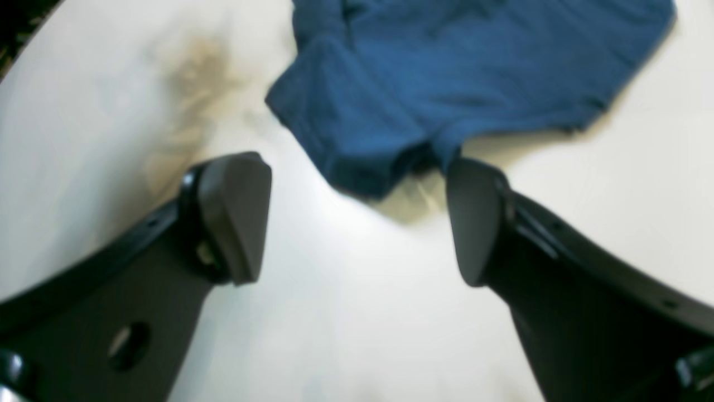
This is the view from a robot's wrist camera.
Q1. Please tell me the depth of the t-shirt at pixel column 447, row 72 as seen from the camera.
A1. Approximately 259 millimeters.

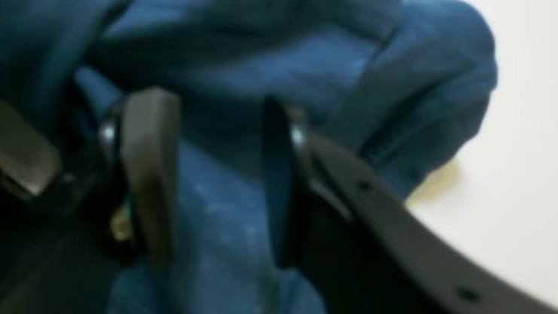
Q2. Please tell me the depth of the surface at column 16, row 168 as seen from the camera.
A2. Approximately 210 millimeters.

